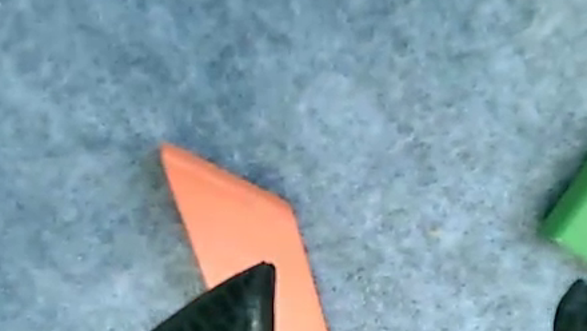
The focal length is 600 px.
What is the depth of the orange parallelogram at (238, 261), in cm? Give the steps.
Actual size: about 2.5 cm
Edges: (202, 275), (302, 239)
Size in the image = sqrt((302 - 202)^2 + (275 - 239)^2) = 106 px
Distance from the camera = focal length * actual size / size in the image = 600 * 2.5 / 106 = 14.2 cm
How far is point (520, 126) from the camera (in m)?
0.154
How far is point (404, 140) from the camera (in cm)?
15.0
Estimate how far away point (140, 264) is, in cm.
14.7
